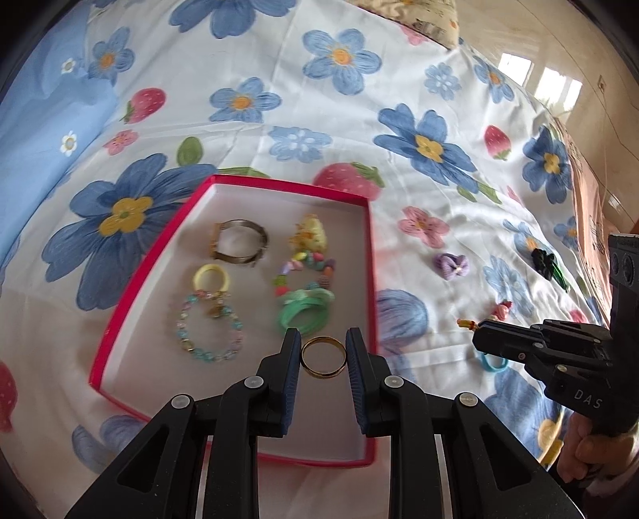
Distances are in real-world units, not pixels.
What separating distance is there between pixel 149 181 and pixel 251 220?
0.189 meters

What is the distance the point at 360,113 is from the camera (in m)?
0.461

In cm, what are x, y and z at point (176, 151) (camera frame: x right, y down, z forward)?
(-25.1, -20.9, 32.8)

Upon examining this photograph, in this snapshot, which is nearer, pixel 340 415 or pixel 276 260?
pixel 340 415

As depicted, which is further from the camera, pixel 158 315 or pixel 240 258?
pixel 240 258

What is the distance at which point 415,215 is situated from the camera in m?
0.340

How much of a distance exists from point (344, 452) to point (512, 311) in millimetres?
279

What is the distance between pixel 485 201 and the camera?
0.438 meters

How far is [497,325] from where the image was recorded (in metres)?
0.139

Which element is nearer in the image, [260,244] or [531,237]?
[260,244]

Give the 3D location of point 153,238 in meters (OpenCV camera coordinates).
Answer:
(-0.192, -0.040, 0.227)

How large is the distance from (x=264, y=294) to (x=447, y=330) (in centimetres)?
18.1

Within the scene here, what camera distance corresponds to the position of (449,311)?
24.0 centimetres

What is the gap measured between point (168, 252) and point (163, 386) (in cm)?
13.8

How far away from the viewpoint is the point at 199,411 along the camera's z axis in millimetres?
67

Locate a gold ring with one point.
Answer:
(324, 356)

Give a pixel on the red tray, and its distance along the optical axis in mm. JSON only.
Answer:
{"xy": [370, 280], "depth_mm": 223}

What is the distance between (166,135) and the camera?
13.26 inches

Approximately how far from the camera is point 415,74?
0.418 m
